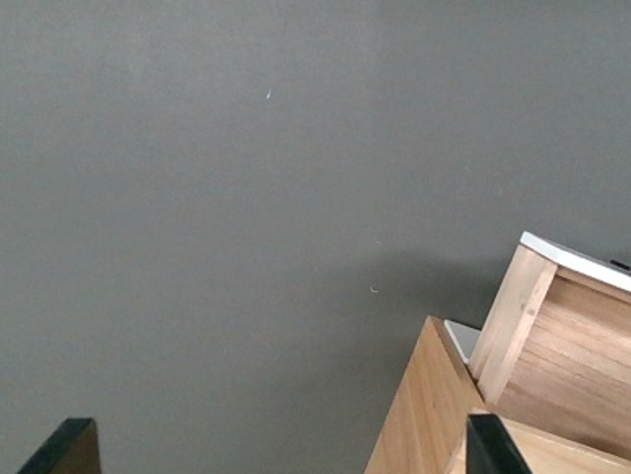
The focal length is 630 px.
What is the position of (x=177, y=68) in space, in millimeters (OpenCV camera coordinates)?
(-123, -151, 561)

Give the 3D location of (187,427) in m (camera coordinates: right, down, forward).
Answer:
(-0.126, 0.187, 0.625)

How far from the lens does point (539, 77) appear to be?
551mm

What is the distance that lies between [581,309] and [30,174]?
490 millimetres

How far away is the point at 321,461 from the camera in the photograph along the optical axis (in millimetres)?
627

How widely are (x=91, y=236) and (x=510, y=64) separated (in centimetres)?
41.4

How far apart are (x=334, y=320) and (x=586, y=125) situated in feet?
0.954

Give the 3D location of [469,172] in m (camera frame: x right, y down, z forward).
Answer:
(0.140, -0.058, 0.569)

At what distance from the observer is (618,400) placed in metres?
0.472

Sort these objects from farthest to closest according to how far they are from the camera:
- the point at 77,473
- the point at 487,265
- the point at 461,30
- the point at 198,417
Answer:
the point at 198,417
the point at 487,265
the point at 461,30
the point at 77,473

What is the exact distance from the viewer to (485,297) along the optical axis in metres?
0.591

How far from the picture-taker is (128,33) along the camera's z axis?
55.6cm

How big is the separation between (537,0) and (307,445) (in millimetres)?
466

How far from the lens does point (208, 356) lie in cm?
61.0

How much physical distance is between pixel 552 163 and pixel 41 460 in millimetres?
525

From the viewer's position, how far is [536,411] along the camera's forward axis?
47.7 cm

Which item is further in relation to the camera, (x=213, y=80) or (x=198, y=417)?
(x=198, y=417)

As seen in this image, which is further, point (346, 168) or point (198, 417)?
point (198, 417)

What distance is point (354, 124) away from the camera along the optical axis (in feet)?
1.852

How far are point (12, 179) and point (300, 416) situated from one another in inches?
13.93

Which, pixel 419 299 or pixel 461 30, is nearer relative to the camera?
pixel 461 30

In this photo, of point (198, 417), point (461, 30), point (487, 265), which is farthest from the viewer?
point (198, 417)

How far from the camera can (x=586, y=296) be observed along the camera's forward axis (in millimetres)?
459
